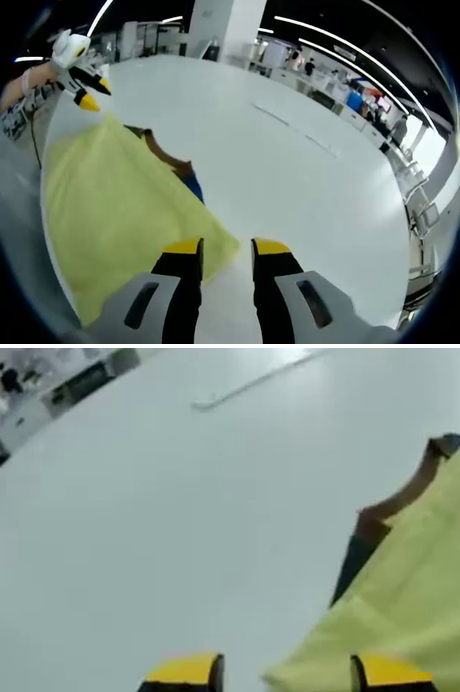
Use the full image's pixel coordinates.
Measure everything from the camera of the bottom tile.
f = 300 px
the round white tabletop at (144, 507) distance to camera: 316 millimetres.
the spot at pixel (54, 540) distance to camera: 342 millimetres.
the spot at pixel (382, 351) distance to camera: 444 millimetres.
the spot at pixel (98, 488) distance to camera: 387 millimetres.
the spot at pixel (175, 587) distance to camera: 232 millimetres.
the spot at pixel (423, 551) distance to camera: 176 millimetres.
